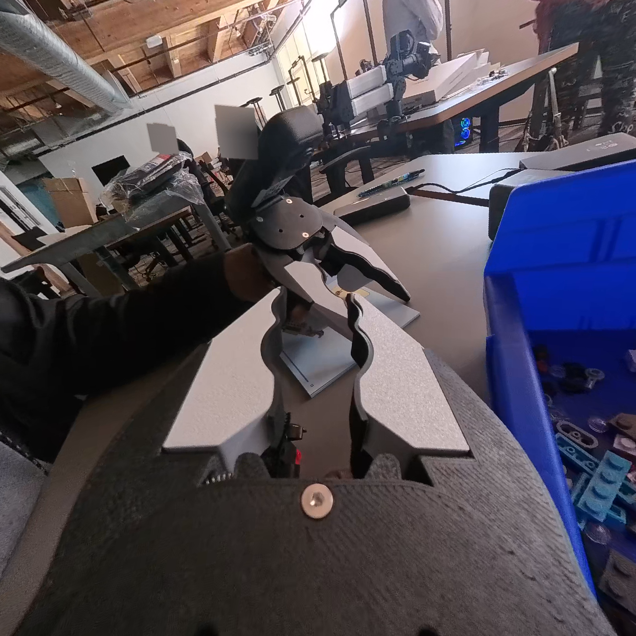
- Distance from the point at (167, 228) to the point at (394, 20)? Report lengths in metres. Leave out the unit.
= 1.935
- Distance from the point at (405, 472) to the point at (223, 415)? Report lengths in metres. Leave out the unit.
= 0.049
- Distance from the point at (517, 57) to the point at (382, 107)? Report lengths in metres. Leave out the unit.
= 2.970
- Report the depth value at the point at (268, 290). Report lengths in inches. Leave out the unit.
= 11.0
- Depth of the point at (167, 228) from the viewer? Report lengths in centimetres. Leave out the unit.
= 216.7
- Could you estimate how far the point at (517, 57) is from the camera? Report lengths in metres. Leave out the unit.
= 2.959
